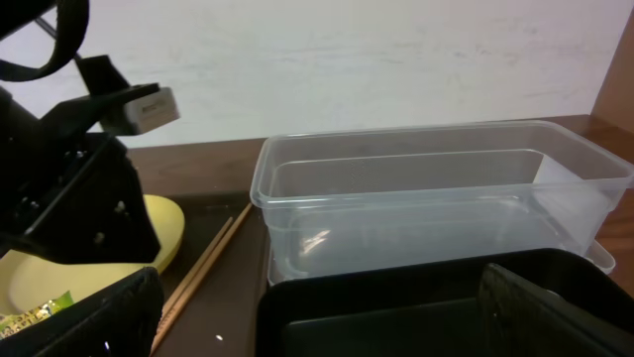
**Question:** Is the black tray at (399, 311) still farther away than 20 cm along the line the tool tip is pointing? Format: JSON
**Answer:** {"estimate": false}

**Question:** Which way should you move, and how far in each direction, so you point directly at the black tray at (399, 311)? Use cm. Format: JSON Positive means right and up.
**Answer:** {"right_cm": 7.0, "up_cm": -14.1}

